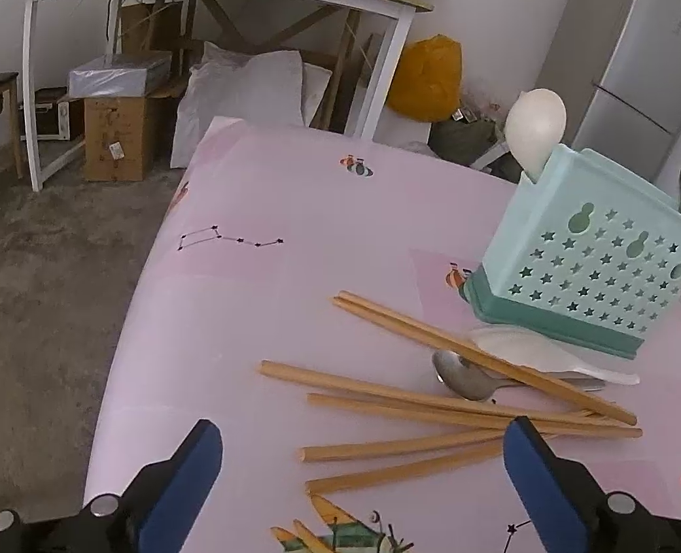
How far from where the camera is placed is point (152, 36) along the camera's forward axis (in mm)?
1410

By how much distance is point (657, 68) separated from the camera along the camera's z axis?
4.125 feet

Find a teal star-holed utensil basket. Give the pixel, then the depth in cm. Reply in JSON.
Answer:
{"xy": [590, 259], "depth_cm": 25.1}

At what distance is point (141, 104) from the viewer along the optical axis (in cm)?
108.2

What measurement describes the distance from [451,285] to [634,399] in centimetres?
19.2

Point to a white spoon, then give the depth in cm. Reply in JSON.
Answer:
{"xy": [535, 128], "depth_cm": 22.8}

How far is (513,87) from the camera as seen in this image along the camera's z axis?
1938 millimetres

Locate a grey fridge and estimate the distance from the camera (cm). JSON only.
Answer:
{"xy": [636, 53], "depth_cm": 124.2}

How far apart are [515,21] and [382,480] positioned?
233.7cm

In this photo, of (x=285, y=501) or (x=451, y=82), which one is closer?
(x=285, y=501)

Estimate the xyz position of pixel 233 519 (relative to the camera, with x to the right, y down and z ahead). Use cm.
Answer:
(-4.7, 10.1, 14.3)

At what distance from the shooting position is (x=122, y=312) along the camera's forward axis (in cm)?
81.4

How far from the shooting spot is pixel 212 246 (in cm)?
28.7

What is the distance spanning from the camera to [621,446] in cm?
21.7

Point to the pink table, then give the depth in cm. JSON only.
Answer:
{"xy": [244, 268], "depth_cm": 27.4}

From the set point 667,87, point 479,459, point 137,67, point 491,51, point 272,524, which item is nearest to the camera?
point 272,524

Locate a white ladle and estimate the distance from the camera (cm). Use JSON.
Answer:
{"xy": [545, 353], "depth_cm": 27.6}

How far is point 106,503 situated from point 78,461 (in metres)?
0.671

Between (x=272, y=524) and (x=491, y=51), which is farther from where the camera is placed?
(x=491, y=51)

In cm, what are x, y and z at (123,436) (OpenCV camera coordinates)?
(-10.6, 7.4, 16.3)

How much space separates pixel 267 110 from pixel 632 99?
163.0 cm

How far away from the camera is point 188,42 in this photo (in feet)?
5.126
